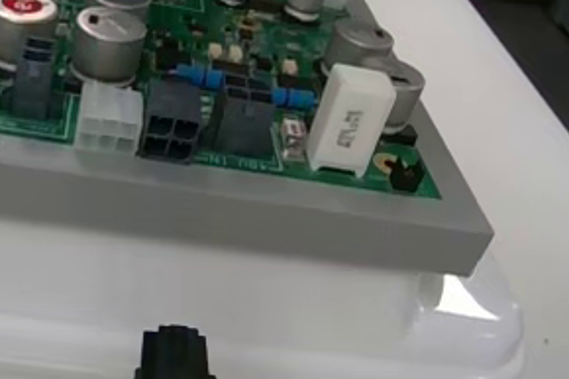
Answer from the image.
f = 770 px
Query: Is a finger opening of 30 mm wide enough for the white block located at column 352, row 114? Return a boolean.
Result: true
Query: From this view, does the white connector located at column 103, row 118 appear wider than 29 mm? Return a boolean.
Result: false
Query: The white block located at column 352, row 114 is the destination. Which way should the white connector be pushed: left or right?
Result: right
